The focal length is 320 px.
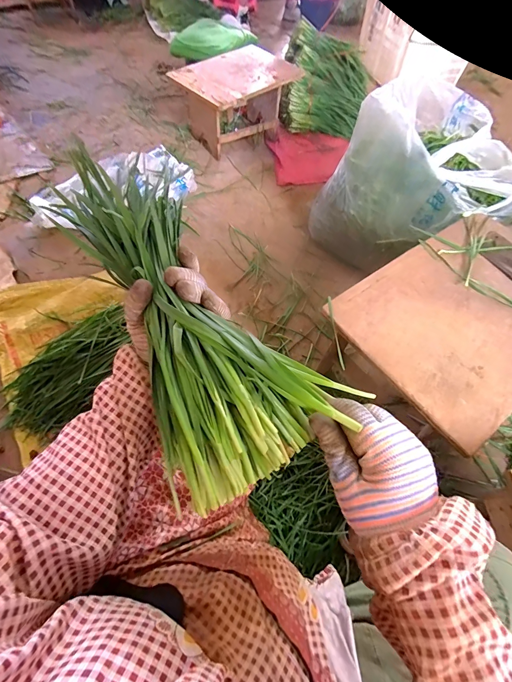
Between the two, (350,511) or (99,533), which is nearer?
(350,511)

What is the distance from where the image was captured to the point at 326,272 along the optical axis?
1.163 m

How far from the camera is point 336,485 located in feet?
0.774

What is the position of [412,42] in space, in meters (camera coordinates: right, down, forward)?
(0.880, -1.675, 1.777)

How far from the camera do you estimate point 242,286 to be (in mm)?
1118

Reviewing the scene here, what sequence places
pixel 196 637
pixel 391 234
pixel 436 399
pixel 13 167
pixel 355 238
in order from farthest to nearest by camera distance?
pixel 13 167 → pixel 355 238 → pixel 391 234 → pixel 436 399 → pixel 196 637

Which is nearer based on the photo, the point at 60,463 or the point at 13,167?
the point at 60,463

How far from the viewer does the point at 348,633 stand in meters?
0.357

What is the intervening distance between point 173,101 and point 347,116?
1.010m

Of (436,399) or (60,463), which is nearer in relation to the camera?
(60,463)

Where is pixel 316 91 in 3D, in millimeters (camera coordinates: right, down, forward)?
(307, -1276, 1620)

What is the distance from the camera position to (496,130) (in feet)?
5.868

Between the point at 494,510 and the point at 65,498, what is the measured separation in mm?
590

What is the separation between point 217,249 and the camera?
1222 mm

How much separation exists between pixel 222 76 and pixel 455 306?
1405mm

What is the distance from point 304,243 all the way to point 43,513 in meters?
1.181

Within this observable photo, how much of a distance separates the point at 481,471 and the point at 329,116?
1.730m

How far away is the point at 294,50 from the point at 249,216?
3.456 feet

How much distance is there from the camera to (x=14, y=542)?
23.2cm

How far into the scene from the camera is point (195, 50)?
5.735 ft

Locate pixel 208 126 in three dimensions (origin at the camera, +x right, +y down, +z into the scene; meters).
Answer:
(-0.223, -1.019, 1.503)

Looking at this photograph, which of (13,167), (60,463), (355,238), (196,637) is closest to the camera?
(196,637)

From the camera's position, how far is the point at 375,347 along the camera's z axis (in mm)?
590
